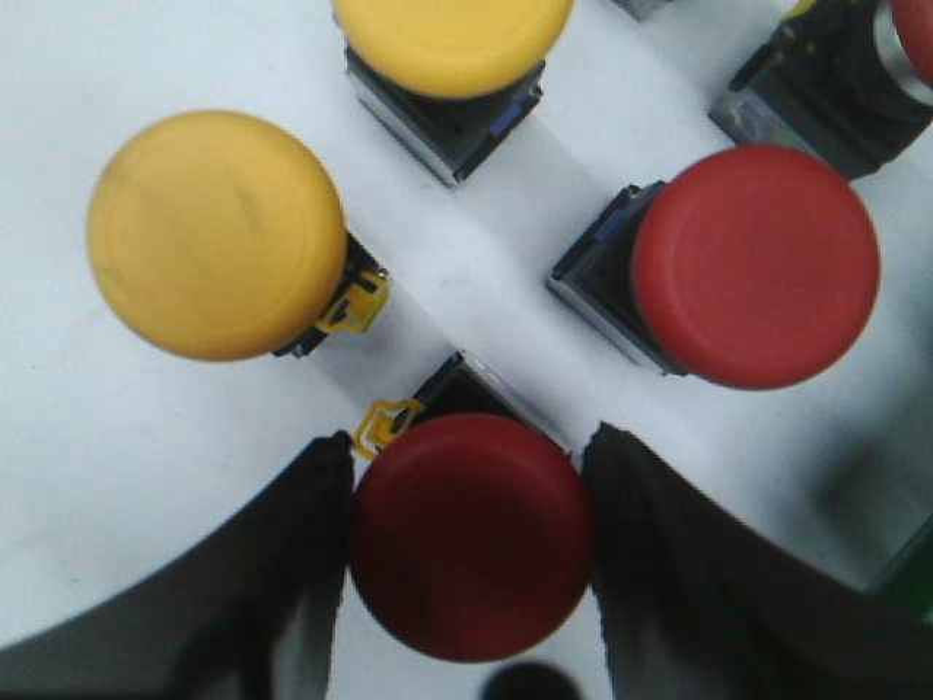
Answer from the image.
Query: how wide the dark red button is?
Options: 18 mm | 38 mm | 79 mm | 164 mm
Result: 38 mm
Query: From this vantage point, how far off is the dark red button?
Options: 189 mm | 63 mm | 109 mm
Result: 109 mm
